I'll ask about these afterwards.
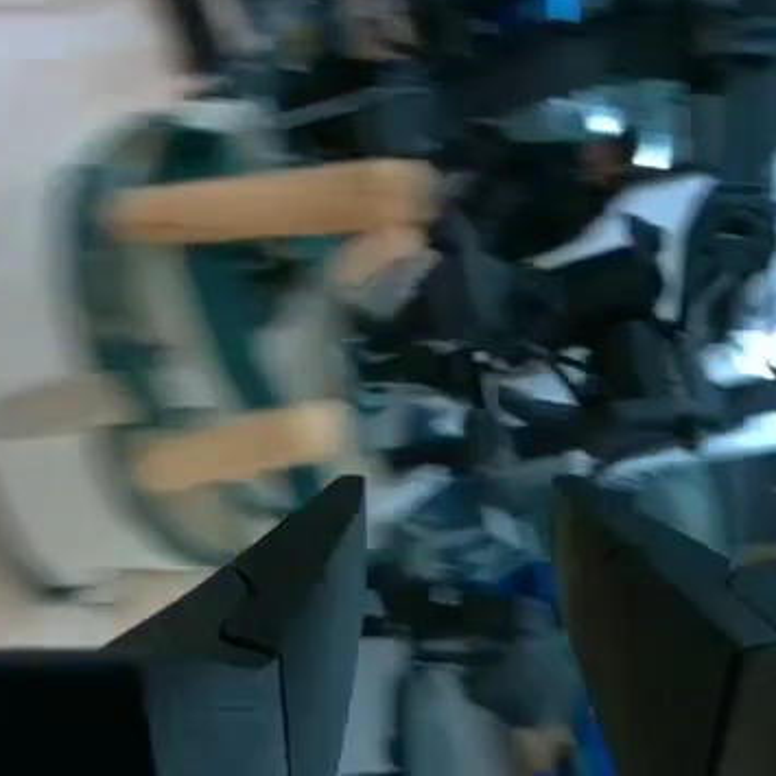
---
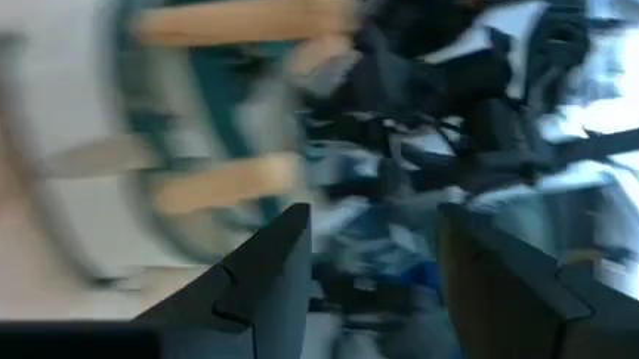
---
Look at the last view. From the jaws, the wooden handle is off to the left as seen in the photo.
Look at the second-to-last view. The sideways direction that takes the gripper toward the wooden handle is left.
